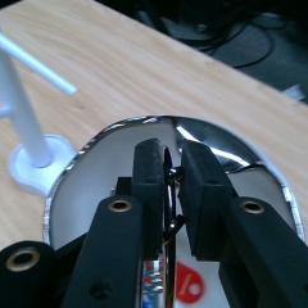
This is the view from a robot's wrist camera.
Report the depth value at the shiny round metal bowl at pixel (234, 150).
approximately 134 millimetres
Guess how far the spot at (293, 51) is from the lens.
approximately 1458 millimetres
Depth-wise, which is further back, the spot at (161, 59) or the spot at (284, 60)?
the spot at (284, 60)
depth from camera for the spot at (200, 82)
approximately 340 millimetres
